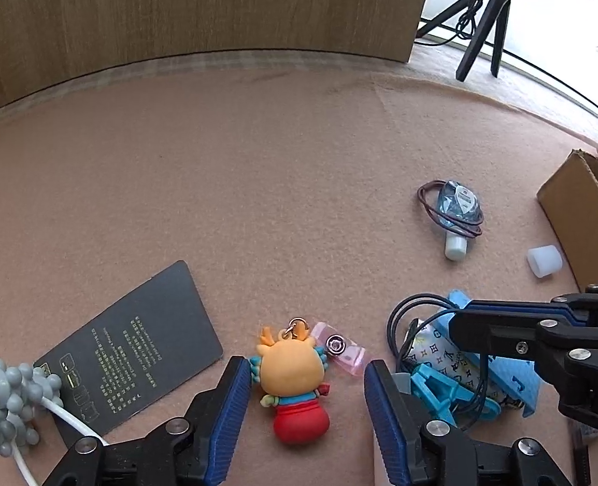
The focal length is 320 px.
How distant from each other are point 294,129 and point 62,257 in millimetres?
170

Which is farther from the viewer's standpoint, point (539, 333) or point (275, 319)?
point (275, 319)

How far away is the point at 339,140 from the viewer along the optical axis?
0.216 metres

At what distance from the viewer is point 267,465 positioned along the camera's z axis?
10.7 cm

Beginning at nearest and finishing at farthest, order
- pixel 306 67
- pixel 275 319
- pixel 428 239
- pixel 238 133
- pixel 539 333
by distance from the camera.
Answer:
pixel 539 333 < pixel 275 319 < pixel 428 239 < pixel 238 133 < pixel 306 67

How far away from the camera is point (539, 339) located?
8.4cm

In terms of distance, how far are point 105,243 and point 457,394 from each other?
0.192 m

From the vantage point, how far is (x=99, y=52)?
234 mm

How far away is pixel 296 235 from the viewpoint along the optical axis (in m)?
0.169

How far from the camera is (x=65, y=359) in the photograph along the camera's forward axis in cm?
11.4

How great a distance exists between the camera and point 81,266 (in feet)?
0.463

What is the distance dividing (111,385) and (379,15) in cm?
39.4

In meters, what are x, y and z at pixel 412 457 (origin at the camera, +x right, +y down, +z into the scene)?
(0.028, 0.051, 0.061)

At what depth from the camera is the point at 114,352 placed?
12.1 cm

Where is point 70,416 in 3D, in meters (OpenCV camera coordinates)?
(-0.092, 0.065, 0.088)

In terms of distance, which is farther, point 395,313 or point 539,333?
point 395,313

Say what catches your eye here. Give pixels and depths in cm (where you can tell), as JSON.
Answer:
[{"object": "black card", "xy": [135, 348], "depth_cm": 12.4}, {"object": "grey knobbly toy", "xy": [8, 400]}]

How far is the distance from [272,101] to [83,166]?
14.8 centimetres
